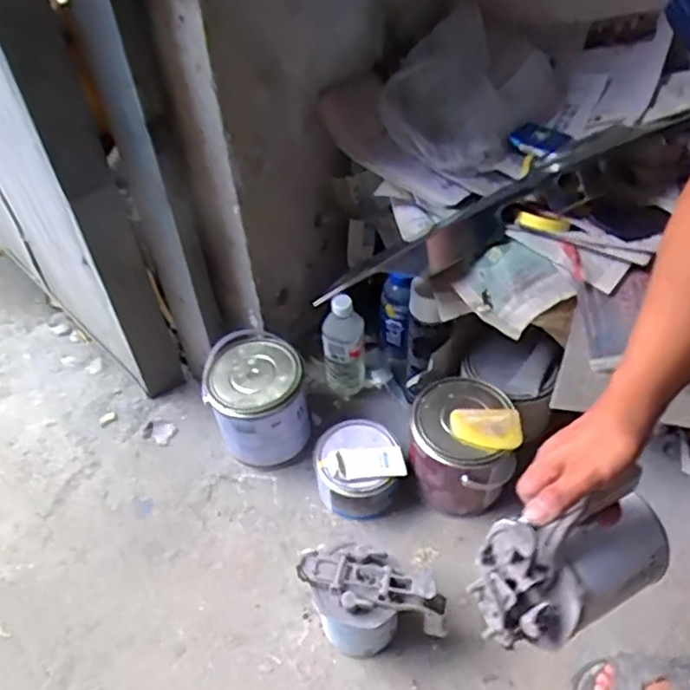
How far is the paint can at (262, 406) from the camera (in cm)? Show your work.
Endpoints: (254, 329), (254, 467)
True size: about 23.4 cm
Apparent size = 467 - 329 = 138 px
Focal length: about 670 px
Depth = focal length * true size / apparent size = 670 * 23.4 / 138 = 113.6 cm
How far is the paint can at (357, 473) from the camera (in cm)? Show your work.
Endpoints: (360, 418), (360, 519)
True size: about 16.2 cm
Apparent size = 519 - 418 = 101 px
Depth = focal length * true size / apparent size = 670 * 16.2 / 101 = 107.5 cm
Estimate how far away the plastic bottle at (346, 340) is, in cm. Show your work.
Endpoints: (342, 293), (343, 399)
True size: about 18.5 cm
Apparent size = sqrt((343 - 342)^2 + (399 - 293)^2) = 106 px
Depth = focal length * true size / apparent size = 670 * 18.5 / 106 = 116.9 cm
